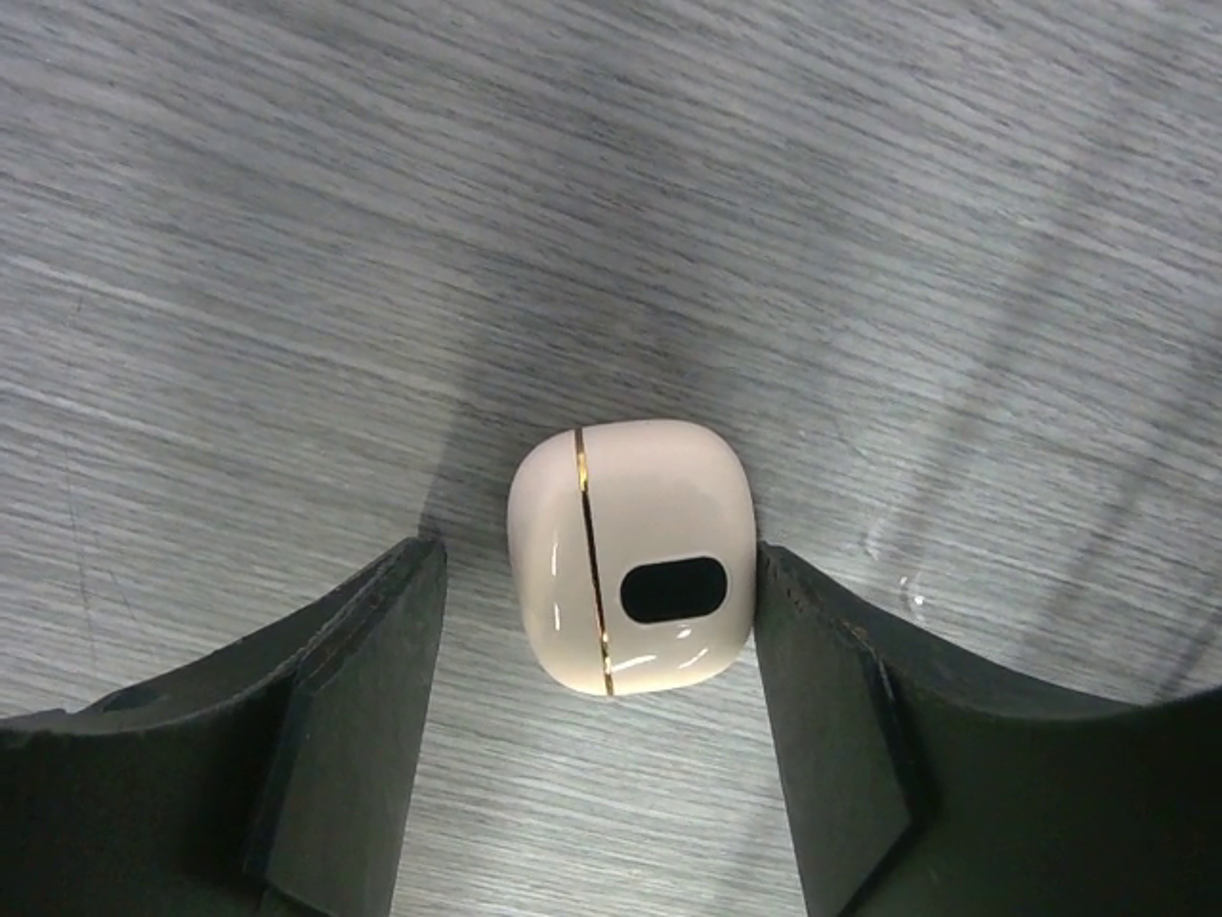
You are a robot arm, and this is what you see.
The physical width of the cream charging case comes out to 1.7 in.
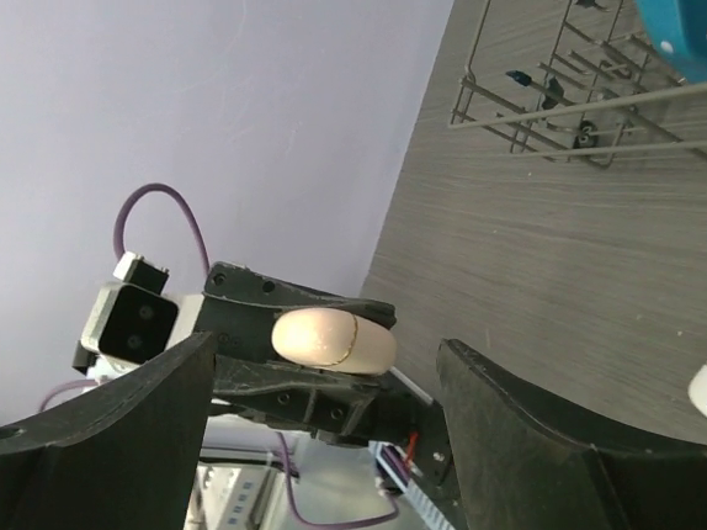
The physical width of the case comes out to 1.0 in.
